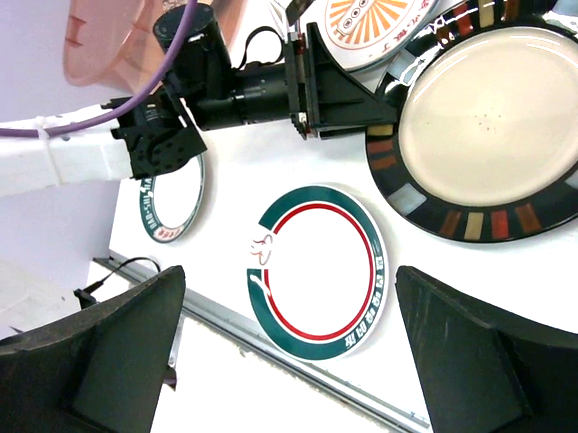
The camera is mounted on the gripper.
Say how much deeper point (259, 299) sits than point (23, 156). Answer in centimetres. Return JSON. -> {"answer_cm": 15.4}
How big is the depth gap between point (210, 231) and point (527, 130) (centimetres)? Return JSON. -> {"answer_cm": 25.8}
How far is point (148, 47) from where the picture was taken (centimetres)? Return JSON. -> {"answer_cm": 50.5}
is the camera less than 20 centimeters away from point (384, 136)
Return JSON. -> {"answer": false}
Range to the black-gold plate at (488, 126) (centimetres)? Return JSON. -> {"answer_cm": 31.4}
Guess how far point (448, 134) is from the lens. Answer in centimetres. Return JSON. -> {"answer_cm": 33.5}
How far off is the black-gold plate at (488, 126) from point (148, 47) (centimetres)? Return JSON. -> {"answer_cm": 45.7}
